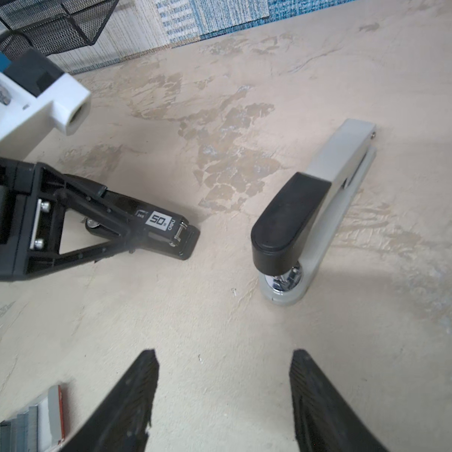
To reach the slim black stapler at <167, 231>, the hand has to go left.
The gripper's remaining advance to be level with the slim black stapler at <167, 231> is 13.0 cm.
